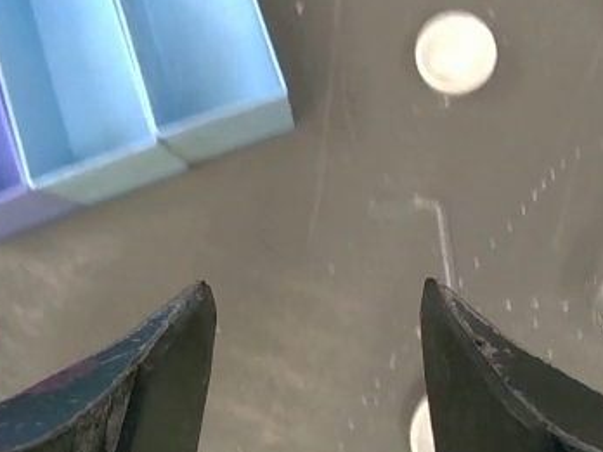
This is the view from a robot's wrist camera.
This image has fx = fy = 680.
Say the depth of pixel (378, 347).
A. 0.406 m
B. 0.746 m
A

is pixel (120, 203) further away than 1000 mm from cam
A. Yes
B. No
B

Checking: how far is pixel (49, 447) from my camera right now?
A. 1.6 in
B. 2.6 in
B

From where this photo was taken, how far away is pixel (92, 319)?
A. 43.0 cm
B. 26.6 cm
A

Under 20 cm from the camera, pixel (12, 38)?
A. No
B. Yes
A

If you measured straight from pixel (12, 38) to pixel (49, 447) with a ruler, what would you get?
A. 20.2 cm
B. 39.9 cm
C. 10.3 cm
B

